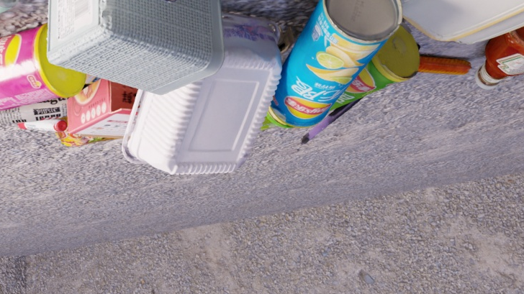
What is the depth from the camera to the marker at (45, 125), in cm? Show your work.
Edges: (17, 125), (67, 125)
Actual size parallel to the image plane ≈ 6.3 cm
Size in pixels = 67 - 17 = 50 px
Focal length ≈ 660 px
Distance = focal length × actual size / size in pixels = 660 × 6.3 / 50 = 83.2 cm
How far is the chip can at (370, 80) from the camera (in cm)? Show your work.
Edges: (265, 129), (414, 39)
Actual size parallel to the image plane ≈ 20.5 cm
Size in pixels = √((414 - 265)² + (129 - 39)²) = 174 px
Distance = focal length × actual size / size in pixels = 660 × 20.5 / 174 = 77.8 cm
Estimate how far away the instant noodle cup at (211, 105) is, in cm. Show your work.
Edges: (229, 14), (175, 174)
Actual size parallel to the image plane ≈ 16.6 cm
Size in pixels = √((229 - 175)² + (174 - 14)²) = 169 px
Distance = focal length × actual size / size in pixels = 660 × 16.6 / 169 = 64.8 cm
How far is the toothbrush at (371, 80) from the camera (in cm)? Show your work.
Edges: (405, 30), (303, 144)
Actual size parallel to the image plane ≈ 18.7 cm
Size in pixels = √((405 - 303)² + (144 - 30)²) = 153 px
Distance = focal length × actual size / size in pixels = 660 × 18.7 / 153 = 80.7 cm
